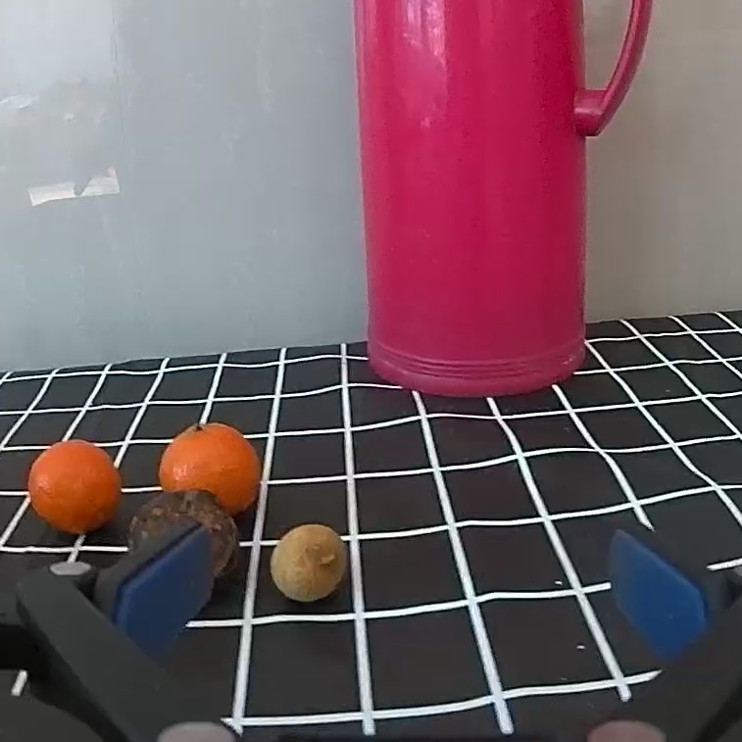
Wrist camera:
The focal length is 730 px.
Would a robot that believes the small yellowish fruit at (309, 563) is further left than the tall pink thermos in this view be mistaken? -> No.
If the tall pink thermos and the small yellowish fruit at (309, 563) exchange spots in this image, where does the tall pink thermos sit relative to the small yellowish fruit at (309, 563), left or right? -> Left.
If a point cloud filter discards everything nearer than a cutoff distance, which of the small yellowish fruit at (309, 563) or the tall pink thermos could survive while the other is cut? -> The tall pink thermos.
